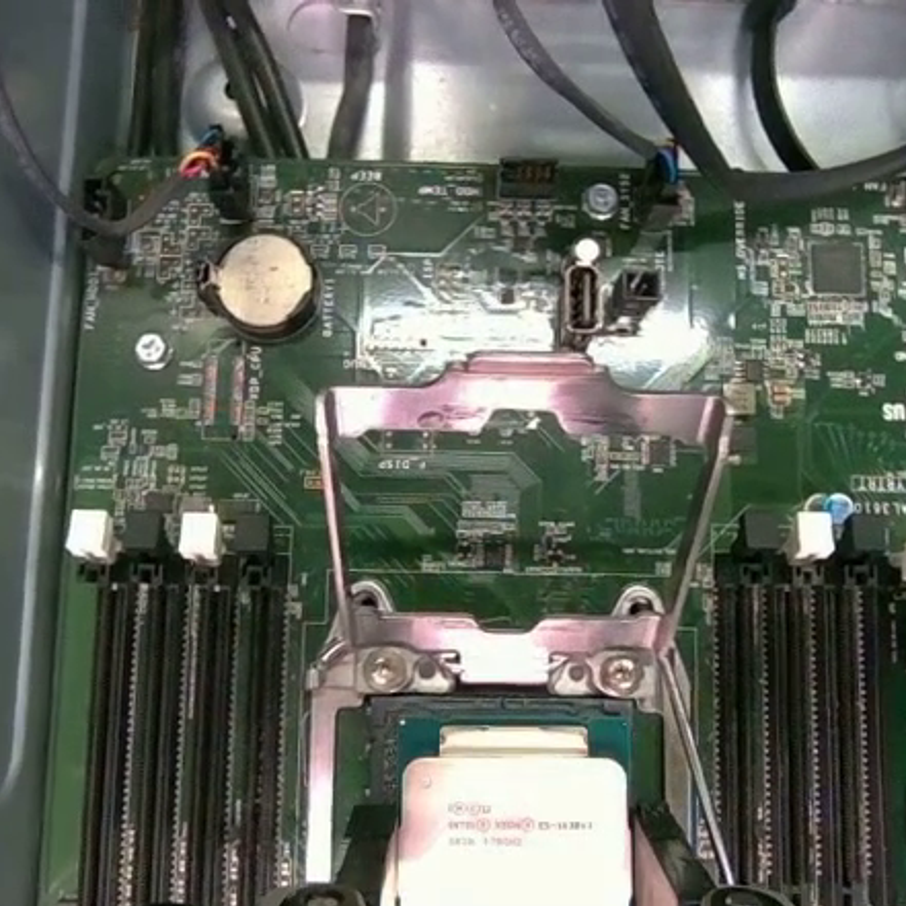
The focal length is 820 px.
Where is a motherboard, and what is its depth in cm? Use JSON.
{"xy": [904, 617], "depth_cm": 15.5}
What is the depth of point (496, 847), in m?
0.152
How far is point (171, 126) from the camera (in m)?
0.194
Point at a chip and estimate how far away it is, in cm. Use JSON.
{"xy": [835, 257], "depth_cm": 17.7}
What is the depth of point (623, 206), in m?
0.178
